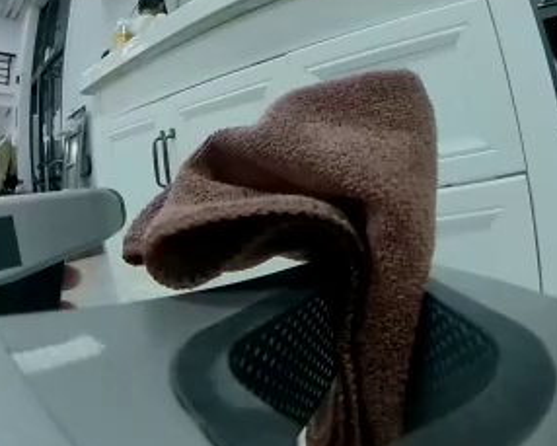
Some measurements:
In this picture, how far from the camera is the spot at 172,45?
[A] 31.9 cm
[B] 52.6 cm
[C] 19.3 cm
B
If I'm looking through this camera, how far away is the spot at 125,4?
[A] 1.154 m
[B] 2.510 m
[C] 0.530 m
B
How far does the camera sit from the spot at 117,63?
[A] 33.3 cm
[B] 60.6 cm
B
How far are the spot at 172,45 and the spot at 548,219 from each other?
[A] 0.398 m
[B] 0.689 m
B
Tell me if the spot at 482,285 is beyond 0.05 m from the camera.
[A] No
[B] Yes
B
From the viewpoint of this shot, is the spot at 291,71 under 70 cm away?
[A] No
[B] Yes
B
